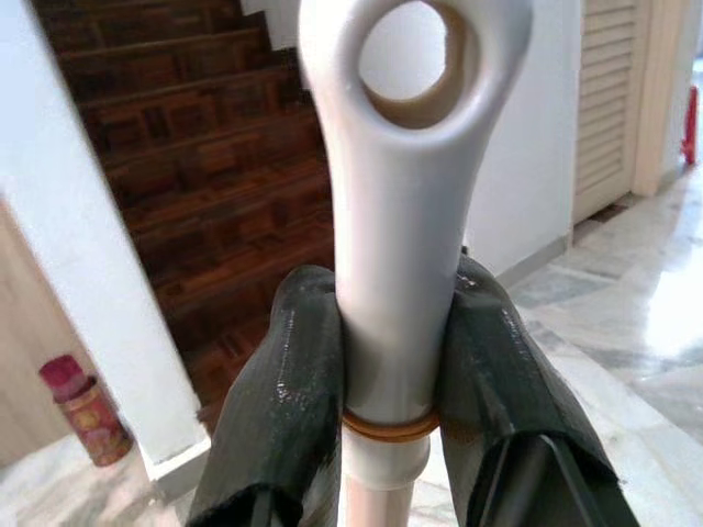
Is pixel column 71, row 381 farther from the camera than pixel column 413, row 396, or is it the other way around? pixel column 71, row 381
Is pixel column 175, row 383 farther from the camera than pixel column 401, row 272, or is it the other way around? pixel column 175, row 383
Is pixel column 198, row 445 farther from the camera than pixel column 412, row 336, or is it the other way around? pixel column 198, row 445
